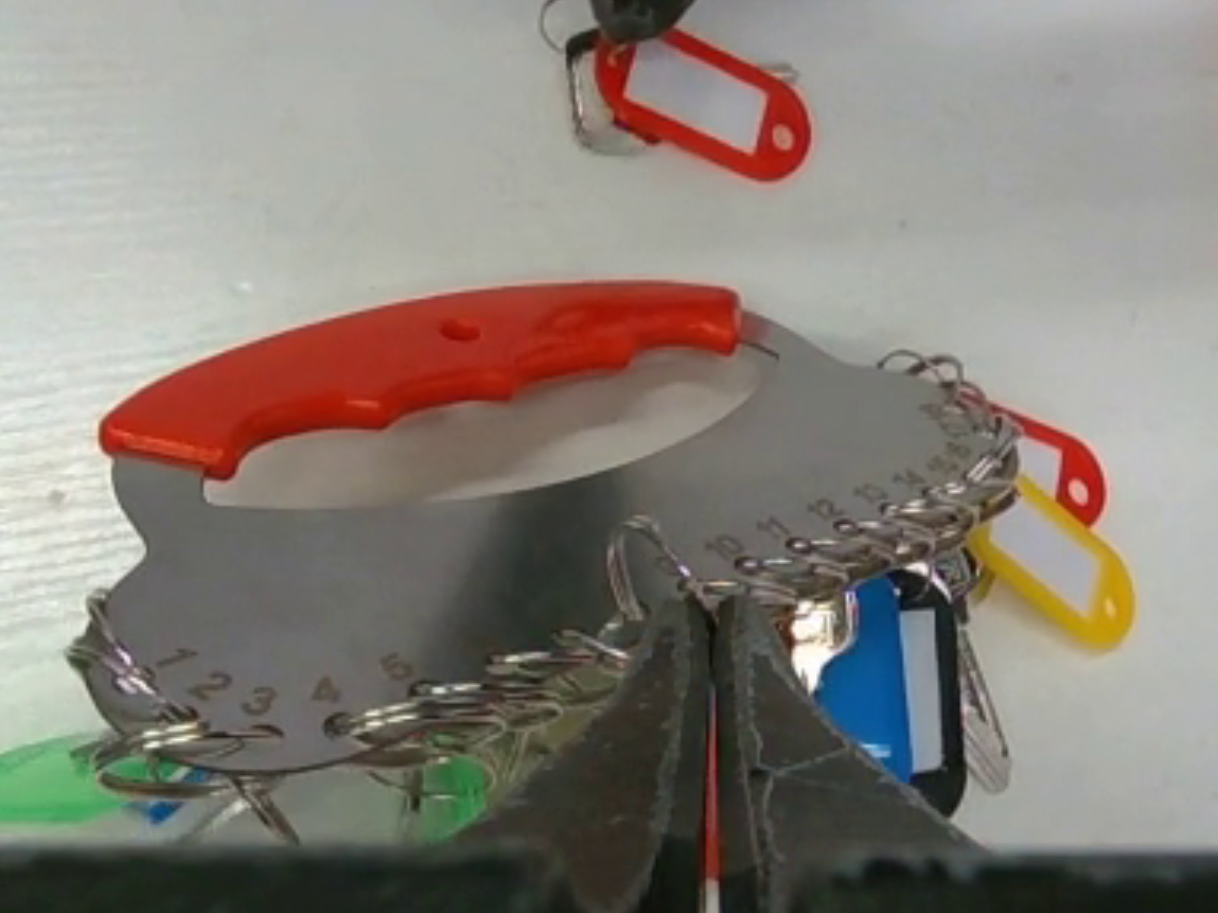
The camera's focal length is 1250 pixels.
[request] Seen in the photo, is the red-tagged key at x=672, y=87 positioned left or right of the yellow-tagged key at x=1038, y=548?
[reply] left
[request] To place the yellow-tagged key at x=1038, y=548 at the red-tagged key at x=672, y=87, would a person move it down or up in the picture?
[reply] up
